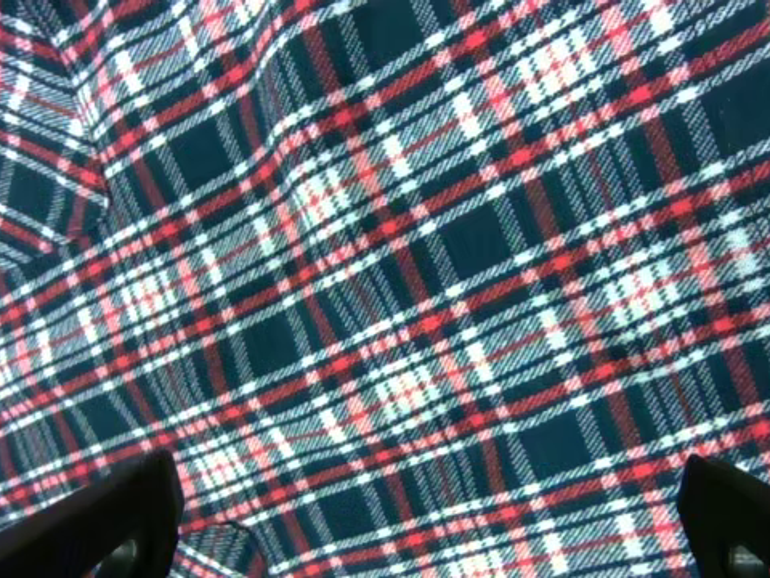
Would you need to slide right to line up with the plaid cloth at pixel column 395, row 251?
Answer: No
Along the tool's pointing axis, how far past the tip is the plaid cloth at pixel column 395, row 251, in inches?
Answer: 3.8 in
